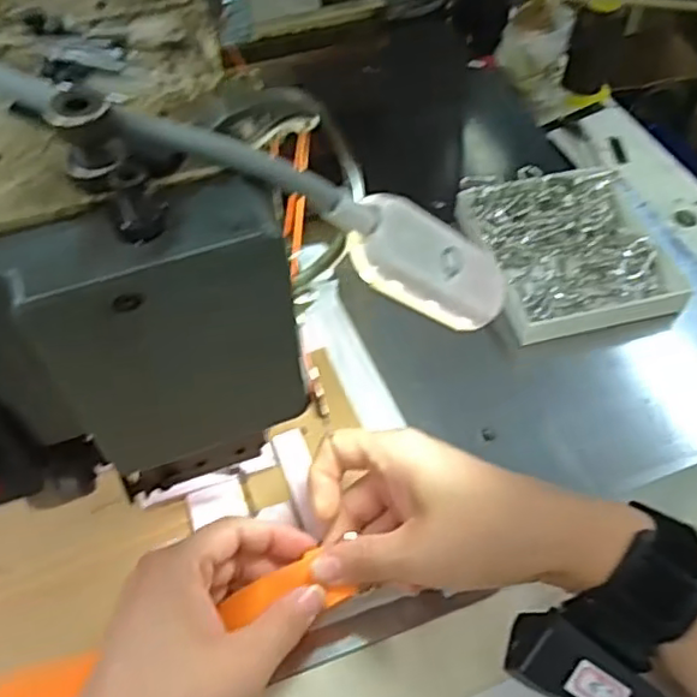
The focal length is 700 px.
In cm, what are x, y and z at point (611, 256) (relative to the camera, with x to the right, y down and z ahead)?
(18.7, -6.5, 50.3)

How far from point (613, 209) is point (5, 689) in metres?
0.495

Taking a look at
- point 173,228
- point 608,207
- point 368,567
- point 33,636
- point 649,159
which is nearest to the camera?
point 173,228

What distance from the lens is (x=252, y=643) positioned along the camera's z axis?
11.72 inches

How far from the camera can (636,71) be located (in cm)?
163.0

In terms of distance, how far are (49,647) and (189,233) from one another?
26.9 cm

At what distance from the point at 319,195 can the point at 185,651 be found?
191mm

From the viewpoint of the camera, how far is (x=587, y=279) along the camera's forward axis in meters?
0.500

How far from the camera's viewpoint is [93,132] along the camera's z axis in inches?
7.82

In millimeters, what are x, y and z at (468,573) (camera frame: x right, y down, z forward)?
(52, 99, 305)

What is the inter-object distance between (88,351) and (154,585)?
5.13 inches

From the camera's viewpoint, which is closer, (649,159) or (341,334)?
(341,334)

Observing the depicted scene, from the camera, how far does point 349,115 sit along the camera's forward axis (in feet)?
2.226

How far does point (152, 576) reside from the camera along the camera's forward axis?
29.7 cm

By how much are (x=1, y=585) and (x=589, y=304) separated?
0.400 metres

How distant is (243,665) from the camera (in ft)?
0.955

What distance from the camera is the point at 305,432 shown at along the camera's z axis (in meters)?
0.429

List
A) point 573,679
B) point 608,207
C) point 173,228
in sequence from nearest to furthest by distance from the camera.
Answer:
point 173,228, point 573,679, point 608,207

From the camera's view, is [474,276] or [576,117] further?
[576,117]

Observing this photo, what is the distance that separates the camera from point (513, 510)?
303 millimetres

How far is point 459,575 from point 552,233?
0.950 feet

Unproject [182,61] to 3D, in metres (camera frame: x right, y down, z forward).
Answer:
(-0.060, -0.103, 0.253)
